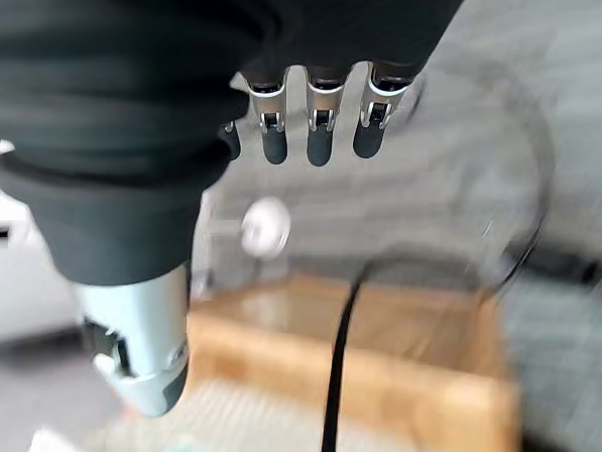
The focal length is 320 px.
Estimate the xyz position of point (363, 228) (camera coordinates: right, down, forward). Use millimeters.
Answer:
(124, 5, 639)

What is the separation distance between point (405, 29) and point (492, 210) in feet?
1.742

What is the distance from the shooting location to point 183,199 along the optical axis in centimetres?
6.1

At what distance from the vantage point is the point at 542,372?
48.4cm

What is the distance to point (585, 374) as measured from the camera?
0.457 meters

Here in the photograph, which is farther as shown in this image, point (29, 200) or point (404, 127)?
point (404, 127)

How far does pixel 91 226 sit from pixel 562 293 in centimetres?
60.2

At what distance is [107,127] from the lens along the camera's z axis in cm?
4.8

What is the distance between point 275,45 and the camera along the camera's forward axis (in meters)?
0.075

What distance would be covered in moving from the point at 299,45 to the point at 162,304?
69 millimetres

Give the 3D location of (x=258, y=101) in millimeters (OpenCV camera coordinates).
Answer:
(-19, -55, 142)

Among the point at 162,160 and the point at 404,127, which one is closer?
the point at 162,160

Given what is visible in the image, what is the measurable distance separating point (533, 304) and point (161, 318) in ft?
1.902

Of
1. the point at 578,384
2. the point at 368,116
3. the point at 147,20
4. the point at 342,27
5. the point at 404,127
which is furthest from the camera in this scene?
the point at 404,127

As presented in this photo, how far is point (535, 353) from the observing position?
0.490m

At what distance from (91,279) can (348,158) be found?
0.636 m

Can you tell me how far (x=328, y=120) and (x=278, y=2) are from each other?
0.341 ft

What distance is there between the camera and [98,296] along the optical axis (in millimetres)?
62

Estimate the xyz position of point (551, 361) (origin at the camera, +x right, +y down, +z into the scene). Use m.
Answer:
(0.365, 0.199, 0.480)

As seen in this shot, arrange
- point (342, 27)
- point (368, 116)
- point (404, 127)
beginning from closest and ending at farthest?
point (342, 27)
point (368, 116)
point (404, 127)

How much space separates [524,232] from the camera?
1.666 ft

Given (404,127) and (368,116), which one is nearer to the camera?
(368,116)

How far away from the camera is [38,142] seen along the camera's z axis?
0.048m
